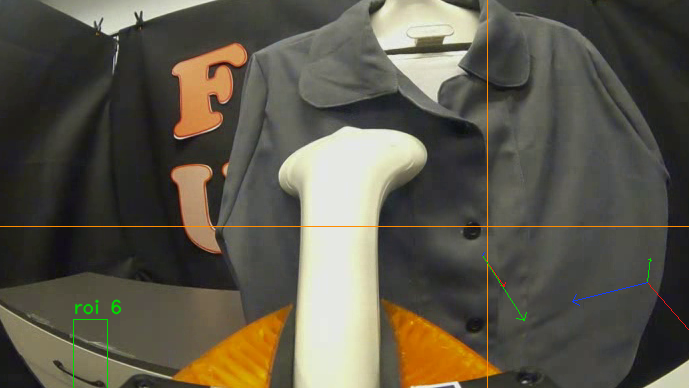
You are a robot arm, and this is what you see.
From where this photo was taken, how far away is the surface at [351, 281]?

12.6 cm

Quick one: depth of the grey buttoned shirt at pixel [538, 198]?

24.5 cm

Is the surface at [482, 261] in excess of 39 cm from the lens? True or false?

false

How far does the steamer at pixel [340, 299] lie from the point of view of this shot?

11.9 cm

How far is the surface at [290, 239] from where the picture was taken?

26.7 cm

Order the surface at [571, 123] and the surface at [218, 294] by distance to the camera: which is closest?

the surface at [571, 123]

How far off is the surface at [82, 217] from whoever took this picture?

80.1 cm

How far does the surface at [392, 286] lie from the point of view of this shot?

25.3 cm

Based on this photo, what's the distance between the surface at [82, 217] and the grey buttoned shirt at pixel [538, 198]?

114.8 cm

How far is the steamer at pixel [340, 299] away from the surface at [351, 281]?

1.1 cm

